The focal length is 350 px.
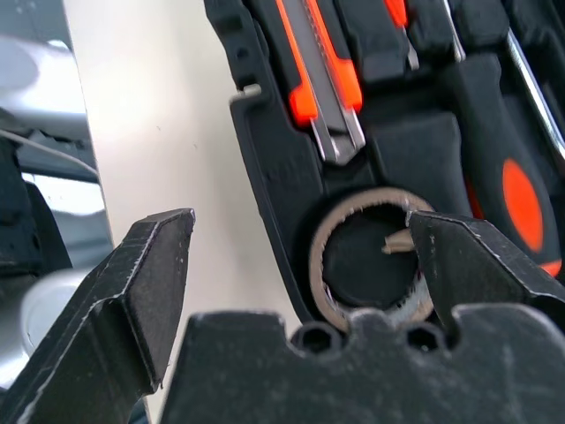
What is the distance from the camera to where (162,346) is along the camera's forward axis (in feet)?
0.237

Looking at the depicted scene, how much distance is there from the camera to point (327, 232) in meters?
0.124

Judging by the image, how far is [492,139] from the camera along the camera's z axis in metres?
0.132

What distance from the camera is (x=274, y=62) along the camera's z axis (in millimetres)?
145

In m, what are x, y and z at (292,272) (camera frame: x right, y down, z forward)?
(0.005, 0.022, 0.124)

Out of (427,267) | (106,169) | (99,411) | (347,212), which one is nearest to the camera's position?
(99,411)

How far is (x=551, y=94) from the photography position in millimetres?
146

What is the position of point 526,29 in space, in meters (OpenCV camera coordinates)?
(0.103, -0.075, 0.146)

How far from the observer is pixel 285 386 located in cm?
4.3

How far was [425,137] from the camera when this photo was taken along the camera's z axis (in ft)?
0.444

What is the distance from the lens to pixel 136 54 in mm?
173

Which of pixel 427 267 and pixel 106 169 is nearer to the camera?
pixel 427 267

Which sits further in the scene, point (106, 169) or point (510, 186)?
point (106, 169)

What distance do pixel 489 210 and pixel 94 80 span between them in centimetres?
18.4

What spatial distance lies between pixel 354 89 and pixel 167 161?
0.088m

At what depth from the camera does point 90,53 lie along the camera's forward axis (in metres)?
0.173

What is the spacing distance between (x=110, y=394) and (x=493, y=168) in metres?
0.138

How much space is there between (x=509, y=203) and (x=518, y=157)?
1.8cm

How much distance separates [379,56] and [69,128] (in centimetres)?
32.0

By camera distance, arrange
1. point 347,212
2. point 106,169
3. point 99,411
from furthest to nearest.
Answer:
point 106,169 → point 347,212 → point 99,411

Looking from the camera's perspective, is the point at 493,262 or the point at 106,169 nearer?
the point at 493,262

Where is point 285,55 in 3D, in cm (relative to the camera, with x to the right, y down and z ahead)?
(0.2, -6.2, 14.2)

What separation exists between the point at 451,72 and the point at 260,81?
0.251 ft
